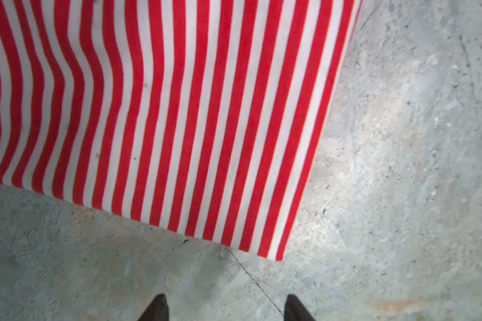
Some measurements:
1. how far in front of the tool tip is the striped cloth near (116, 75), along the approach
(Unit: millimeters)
58
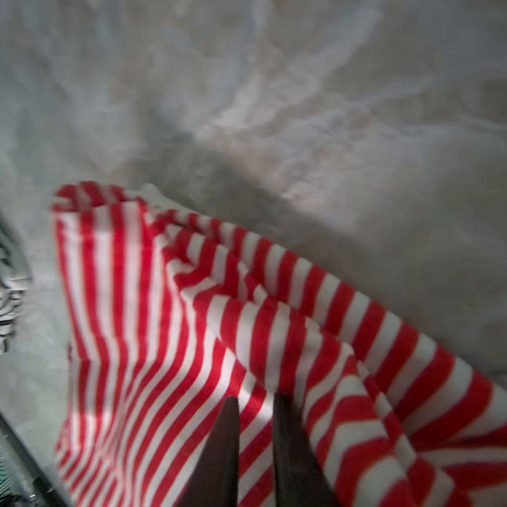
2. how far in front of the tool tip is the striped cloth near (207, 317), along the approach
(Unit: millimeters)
16
